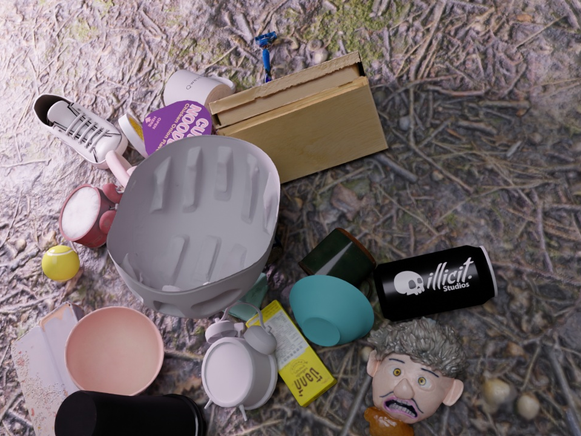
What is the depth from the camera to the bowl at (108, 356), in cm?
86.9
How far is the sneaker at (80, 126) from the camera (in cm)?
109.9
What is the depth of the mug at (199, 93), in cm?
102.7
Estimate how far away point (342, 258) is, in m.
0.764
